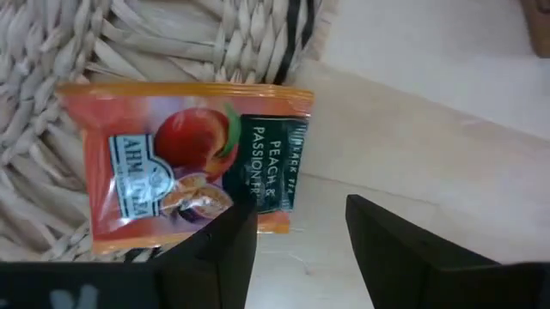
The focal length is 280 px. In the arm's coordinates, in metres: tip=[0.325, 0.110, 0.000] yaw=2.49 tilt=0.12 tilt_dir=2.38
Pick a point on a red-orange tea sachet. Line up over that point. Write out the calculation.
Red-orange tea sachet: at (186, 167)
Where the gripper would land: (298, 191)
Error right in the picture ≈ -0.042 m
Error up in the picture ≈ 0.020 m
Picture right, in the arm's axes = (cos(yaw), sin(yaw)) = (cos(2.49), sin(2.49)) = (-0.795, 0.606)
Picture up, in the arm's axes = (-sin(yaw), cos(yaw)) = (-0.606, -0.795)
Move = error right · picture right + error up · picture up = -0.042 · (-0.795, 0.606) + 0.020 · (-0.606, -0.795) = (0.021, -0.041) m
Target = tip + move = (0.325, 0.110) + (0.021, -0.041) = (0.346, 0.069) m
Length of the move = √(0.021² + (-0.041)²) = 0.046 m
Lined up before the move (within 0.02 m)? 0.046 ≥ 0.02, so no
